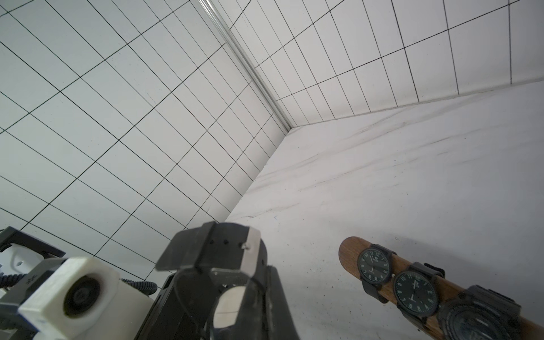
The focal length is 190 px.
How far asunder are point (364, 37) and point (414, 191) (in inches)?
14.99

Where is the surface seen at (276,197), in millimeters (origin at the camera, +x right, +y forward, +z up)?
(39, 646, -87)

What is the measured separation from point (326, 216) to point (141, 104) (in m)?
0.660

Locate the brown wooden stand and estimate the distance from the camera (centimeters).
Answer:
[350,250], 28.4 centimeters

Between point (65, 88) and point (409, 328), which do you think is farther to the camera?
point (65, 88)

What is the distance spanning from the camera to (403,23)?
42.6cm

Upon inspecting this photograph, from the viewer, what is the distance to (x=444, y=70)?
44.0cm

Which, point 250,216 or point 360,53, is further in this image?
point 250,216

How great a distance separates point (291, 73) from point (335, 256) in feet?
1.971

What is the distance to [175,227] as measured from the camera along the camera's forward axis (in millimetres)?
708

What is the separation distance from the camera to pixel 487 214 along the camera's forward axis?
276mm

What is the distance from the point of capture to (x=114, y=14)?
0.581m

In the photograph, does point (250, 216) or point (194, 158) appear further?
point (194, 158)

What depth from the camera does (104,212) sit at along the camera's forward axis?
59.1 cm

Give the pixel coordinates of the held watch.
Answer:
(226, 255)

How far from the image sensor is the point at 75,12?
1.748ft

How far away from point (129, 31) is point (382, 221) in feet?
2.820

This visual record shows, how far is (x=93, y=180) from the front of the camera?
57.3cm

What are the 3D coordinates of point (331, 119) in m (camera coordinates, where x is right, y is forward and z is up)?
(0.263, 0.749, 0.186)
